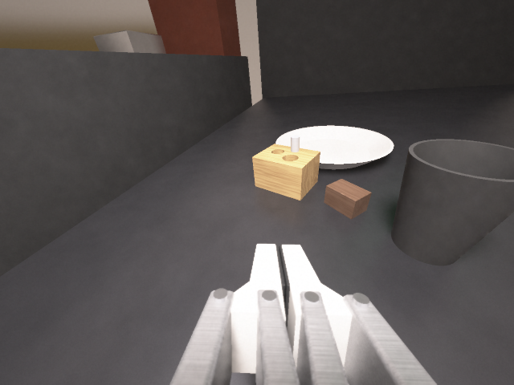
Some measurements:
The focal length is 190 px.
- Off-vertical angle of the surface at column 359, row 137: 51°
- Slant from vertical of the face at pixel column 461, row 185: 7°
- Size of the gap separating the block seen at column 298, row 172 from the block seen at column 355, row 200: 3 centimeters
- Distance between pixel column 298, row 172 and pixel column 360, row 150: 22 centimeters
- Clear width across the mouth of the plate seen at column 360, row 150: 21 centimeters
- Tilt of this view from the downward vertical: 57°
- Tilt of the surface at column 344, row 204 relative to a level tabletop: 90°
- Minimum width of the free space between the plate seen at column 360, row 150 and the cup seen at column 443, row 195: 11 centimeters
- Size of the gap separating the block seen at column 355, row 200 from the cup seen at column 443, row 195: 3 centimeters
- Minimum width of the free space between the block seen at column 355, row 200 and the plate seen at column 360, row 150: 5 centimeters
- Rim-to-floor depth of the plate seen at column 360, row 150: 2 centimeters
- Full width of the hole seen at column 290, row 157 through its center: 2 centimeters
